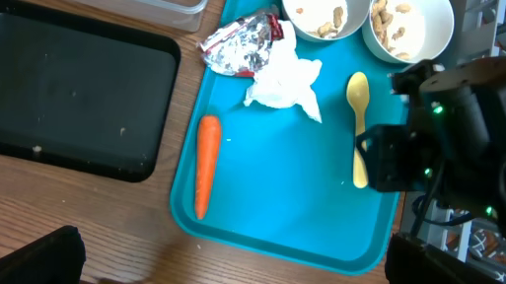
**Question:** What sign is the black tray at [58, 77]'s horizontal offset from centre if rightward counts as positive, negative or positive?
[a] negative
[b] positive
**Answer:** a

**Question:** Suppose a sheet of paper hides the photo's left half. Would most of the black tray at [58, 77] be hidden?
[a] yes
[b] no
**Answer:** a

